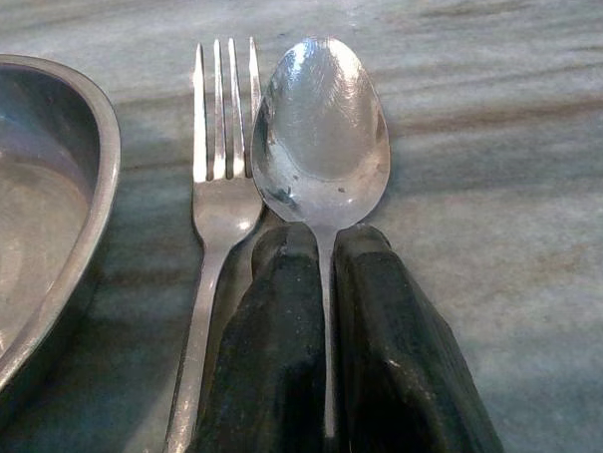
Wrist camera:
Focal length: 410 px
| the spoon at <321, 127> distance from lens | 0.127 m |
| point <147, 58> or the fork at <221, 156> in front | The fork at <221, 156> |
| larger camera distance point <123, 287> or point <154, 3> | Point <154, 3> |
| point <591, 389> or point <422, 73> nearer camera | Point <591, 389> |
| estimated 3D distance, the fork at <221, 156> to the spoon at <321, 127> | 0.032 m |
